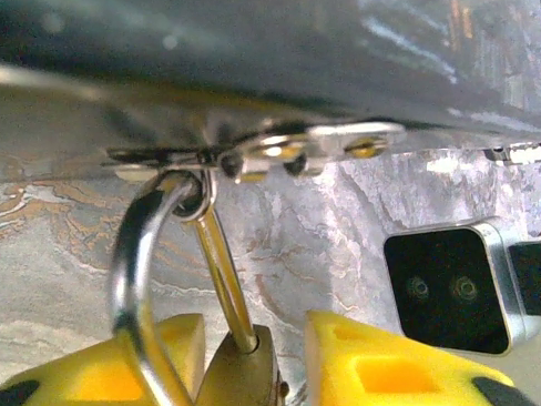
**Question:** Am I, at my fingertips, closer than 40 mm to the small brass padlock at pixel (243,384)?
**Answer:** yes

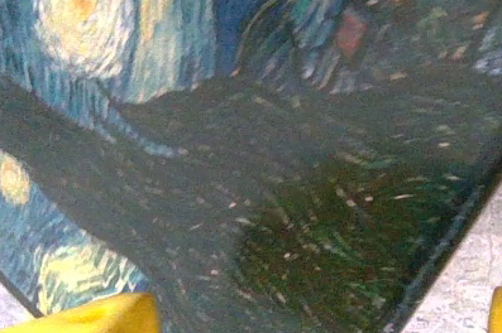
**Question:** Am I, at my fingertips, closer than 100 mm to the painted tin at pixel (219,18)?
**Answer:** yes

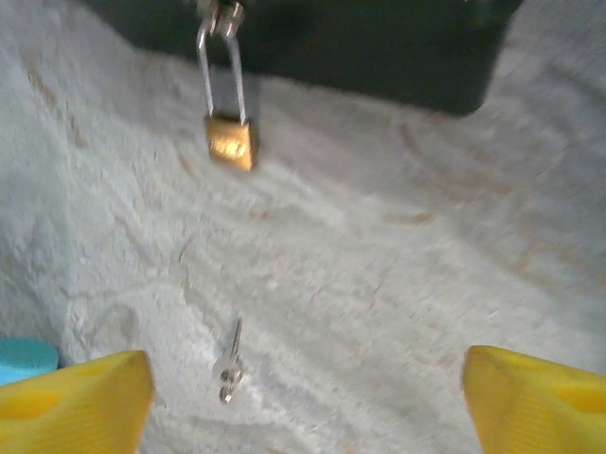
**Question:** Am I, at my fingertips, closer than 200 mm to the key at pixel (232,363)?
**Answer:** yes

